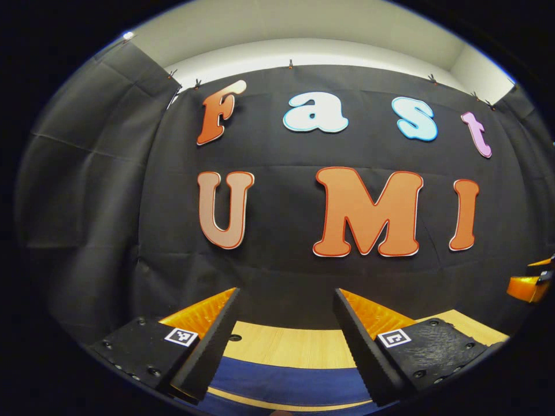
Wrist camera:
* **camera range to the point at (224, 300) (centimeters):** 11.9
* **depth to the point at (272, 167) (centimeters):** 62.6
* **true distance the point at (169, 237) to the point at (436, 187) (centimeters):** 111.3
* **measured depth of the point at (289, 179) (centimeters):** 61.1
* **straight-line distance the point at (229, 329) to the point at (289, 179) (centimeters):** 55.5
* **nearer the camera, the point at (169, 237) or the point at (436, 187):** point at (436, 187)
* **the point at (437, 199) or the point at (229, 329) in front:** point at (229, 329)
* **dist the point at (224, 300) to the point at (437, 199) (centimeters):** 72.4
